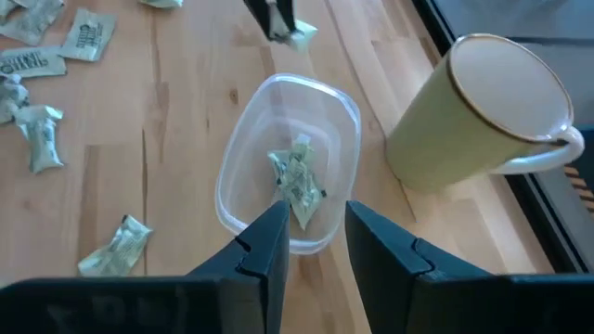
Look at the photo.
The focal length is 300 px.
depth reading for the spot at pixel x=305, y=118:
12.0 inches
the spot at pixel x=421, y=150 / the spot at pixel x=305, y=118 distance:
4.5 inches
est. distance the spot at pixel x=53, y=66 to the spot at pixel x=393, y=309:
13.2 inches
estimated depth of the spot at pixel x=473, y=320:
1.8 inches
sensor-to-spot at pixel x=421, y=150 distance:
9.8 inches
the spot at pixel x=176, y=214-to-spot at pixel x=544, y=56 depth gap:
63.6 inches
